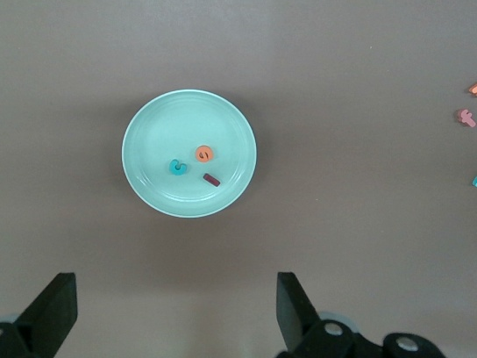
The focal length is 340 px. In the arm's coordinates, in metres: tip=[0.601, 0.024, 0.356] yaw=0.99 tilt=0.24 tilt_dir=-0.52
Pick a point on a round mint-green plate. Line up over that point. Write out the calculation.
Round mint-green plate: pixel (180, 121)
Spot straight below the gripper: (187, 116)
Error right in the image ~ -0.012 m
Error up in the image ~ -0.008 m
Image right, in the arm's axes = (cos(yaw), sin(yaw)) = (cos(0.99), sin(0.99)) = (0.549, 0.836)
Image up, in the arm's axes = (-sin(yaw), cos(yaw)) = (-0.836, 0.549)
Move = error right * image right + error up * image up = -0.012 * (0.549, 0.836) + (-0.008) * (-0.836, 0.549) = (0.000, -0.014) m
Goal = tip + move = (0.601, 0.024) + (0.000, -0.014) = (0.601, 0.010) m
Distance to move = sqrt(0.000**2 + (-0.014)**2) = 0.014 m
Lined up before moving (within 0.02 m)? 0.014 < 0.02, so yes
